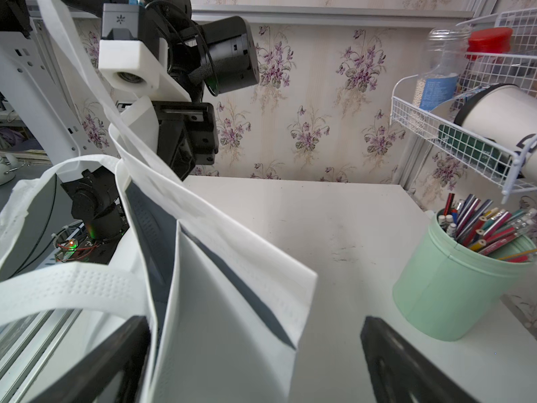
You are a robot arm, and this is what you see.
Along the gripper's pointing direction, would the green pen cup seen at [452, 283] lie beyond a 0.1 metres advance? Write 1 for yes and 0 for no.
1
How far is the green pen cup seen at [452, 283] laterally from where the fingertips are? Give it in metres.
Right 0.256 metres.
